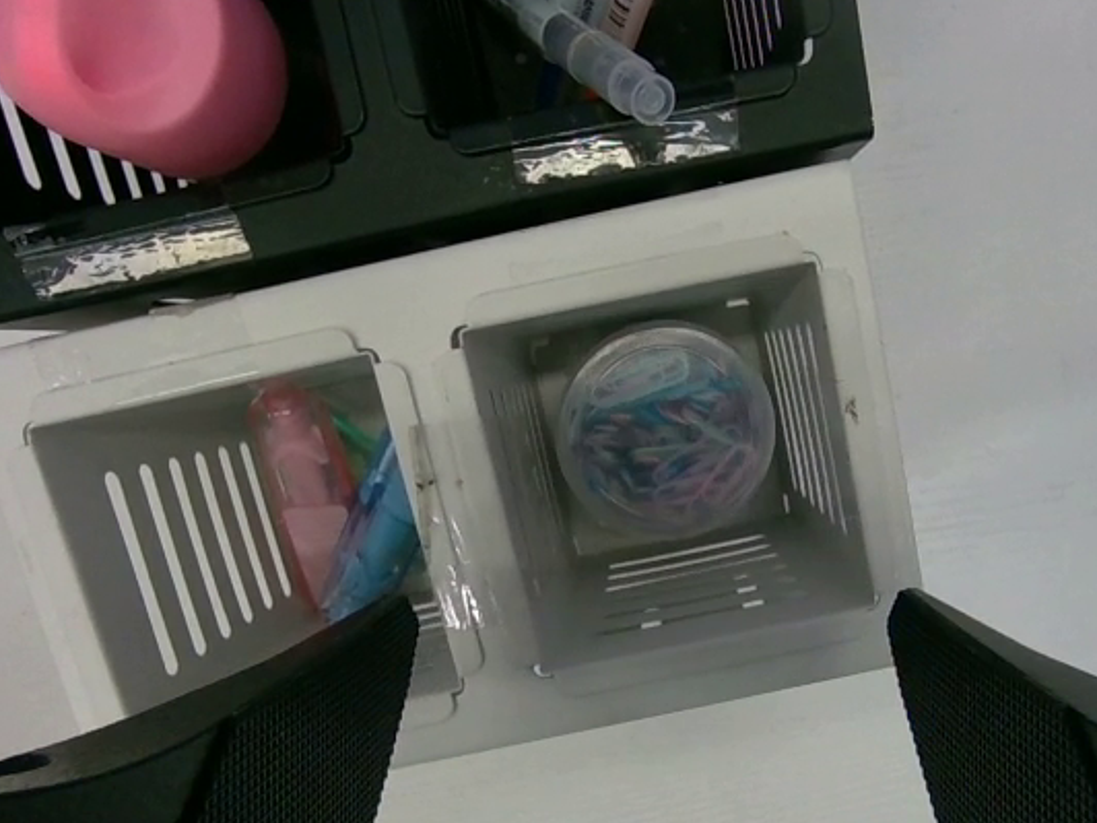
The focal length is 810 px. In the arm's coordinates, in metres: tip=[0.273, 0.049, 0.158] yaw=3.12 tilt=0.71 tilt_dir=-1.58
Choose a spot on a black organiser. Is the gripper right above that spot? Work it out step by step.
Black organiser: at (429, 130)
Spot straight below the gripper: (657, 509)
Offset right in the image ≈ -0.044 m
Offset up in the image ≈ 0.086 m
Image right, in the arm's axes = (cos(yaw), sin(yaw)) = (cos(3.12), sin(3.12)) = (-1.000, 0.022)
Image up, in the arm's axes = (-sin(yaw), cos(yaw)) = (-0.022, -1.000)
Move = offset right * image right + offset up * image up = -0.044 * (-1.000, 0.022) + 0.086 * (-0.022, -1.000) = (0.042, -0.087) m
New position = tip + move = (0.273, 0.049) + (0.042, -0.087) = (0.315, -0.038) m
Distance to move = sqrt(0.042^2 + (-0.087)^2) = 0.097 m
Lined up (within 0.02 m)? 0.097 >= 0.02, so no
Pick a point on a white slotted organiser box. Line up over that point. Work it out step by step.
White slotted organiser box: at (563, 626)
Spot straight below the gripper: (657, 509)
Offset right in the image ≈ -0.023 m
Offset up in the image ≈ -0.021 m
Image right, in the arm's axes = (cos(yaw), sin(yaw)) = (cos(3.12), sin(3.12)) = (-1.000, 0.022)
Image up, in the arm's axes = (-sin(yaw), cos(yaw)) = (-0.022, -1.000)
Move = offset right * image right + offset up * image up = -0.023 * (-1.000, 0.022) + (-0.021) * (-0.022, -1.000) = (0.023, 0.020) m
New position = tip + move = (0.273, 0.049) + (0.023, 0.020) = (0.296, 0.069) m
Distance to move = sqrt(0.023^2 + 0.020^2) = 0.030 m
Lined up to begin with (within 0.02 m)? 0.030 >= 0.02, so no
